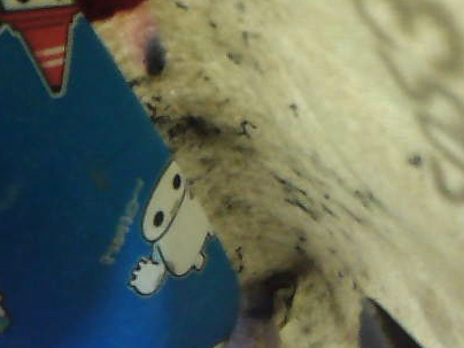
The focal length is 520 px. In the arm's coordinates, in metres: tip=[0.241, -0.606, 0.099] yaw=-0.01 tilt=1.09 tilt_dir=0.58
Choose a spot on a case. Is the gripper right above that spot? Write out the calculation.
Case: pixel (1, 187)
Where the gripper would land: (66, 281)
Gap right in the picture: about -0.015 m
Gap up in the picture: about 0.021 m
Picture right, in the arm's axes = (cos(yaw), sin(yaw)) = (cos(-0.01), sin(-0.01)) = (1.000, -0.010)
Picture up, in the arm's axes = (-sin(yaw), cos(yaw)) = (0.010, 1.000)
Move = gap right * picture right + gap up * picture up = -0.015 * (1.000, -0.010) + 0.021 * (0.010, 1.000) = (-0.015, 0.021) m
Target = tip + move = (0.241, -0.606) + (-0.015, 0.021) = (0.226, -0.585) m
Distance to move = sqrt((-0.015)^2 + 0.021^2) = 0.026 m
Lined up (within 0.02 m)? 0.026 >= 0.02, so no
